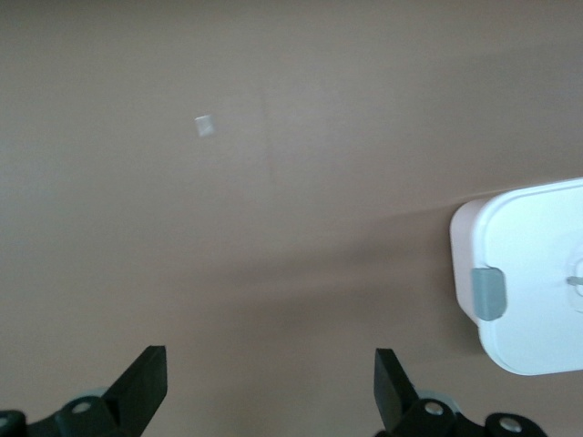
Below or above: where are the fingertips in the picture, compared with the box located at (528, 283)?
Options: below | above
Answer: below
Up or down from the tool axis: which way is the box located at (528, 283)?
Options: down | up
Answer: down
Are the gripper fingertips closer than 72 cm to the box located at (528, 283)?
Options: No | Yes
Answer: Yes
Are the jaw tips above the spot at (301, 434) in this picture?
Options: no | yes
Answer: yes
